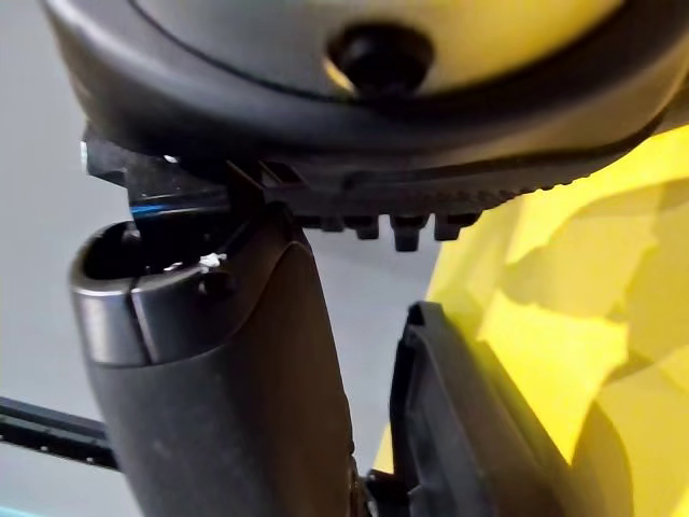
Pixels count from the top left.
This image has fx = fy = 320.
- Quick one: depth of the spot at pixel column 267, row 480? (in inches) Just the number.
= 2.4
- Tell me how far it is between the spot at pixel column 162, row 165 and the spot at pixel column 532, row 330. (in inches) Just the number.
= 6.8
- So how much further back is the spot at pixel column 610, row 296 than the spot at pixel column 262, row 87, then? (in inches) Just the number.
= 3.2
